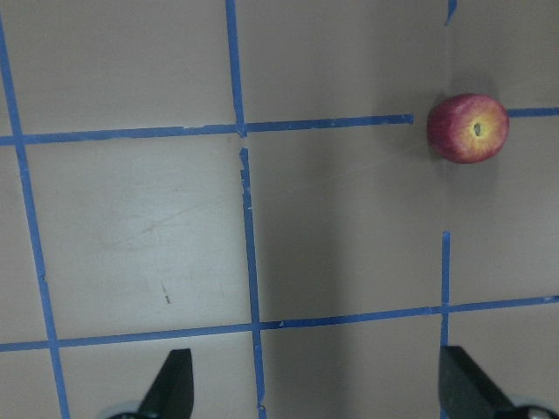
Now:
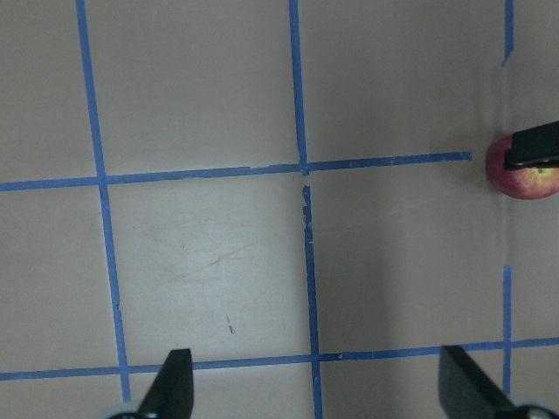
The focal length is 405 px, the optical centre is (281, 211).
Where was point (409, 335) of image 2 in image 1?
[350, 301]
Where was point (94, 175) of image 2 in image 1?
[10, 133]
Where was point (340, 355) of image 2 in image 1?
[281, 323]
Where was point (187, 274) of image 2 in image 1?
[118, 242]
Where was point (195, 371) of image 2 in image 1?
[131, 343]
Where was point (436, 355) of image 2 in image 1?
[376, 320]
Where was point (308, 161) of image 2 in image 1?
[246, 121]
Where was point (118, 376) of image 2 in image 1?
[47, 350]
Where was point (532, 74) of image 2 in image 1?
[475, 35]
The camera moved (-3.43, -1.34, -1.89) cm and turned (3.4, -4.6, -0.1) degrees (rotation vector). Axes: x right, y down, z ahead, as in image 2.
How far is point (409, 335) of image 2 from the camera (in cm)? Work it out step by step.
Same point in image 1: (350, 301)
Lens distortion: small
With the camera's turn undone = (350, 301) rotated by (-3.4, 4.6, 0.1) degrees = (385, 329)
Parallax in x = 385 − 409 = -24 px
Pixels from centre = 385 − 281 = 104 px
Depth = (focal length × move right − pixels from centre × move ahead) / parallax = (405 × (-3.43) − 104 × (-1.89)) / (-24) = (-1389.15 − (-196.56)) / (-24) = -1192.59 / (-24) = 49.7 cm
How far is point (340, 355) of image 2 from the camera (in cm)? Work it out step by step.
Same point in image 1: (281, 323)
Lens distortion: small
With the camera's turn undone = (281, 323) rotated by (-3.4, 4.6, 0.1) degrees = (314, 350)
Parallax in x = 314 − 340 = -26 px
Pixels from centre = 314 − 281 = 33 px
Depth = (focal length × move right − pixels from centre × move ahead) / parallax = (405 × (-3.43) − 33 × (-1.89)) / (-26) = (-1389.15 − (-62.37)) / (-26) = -1326.78 / (-26) = 51.0 cm
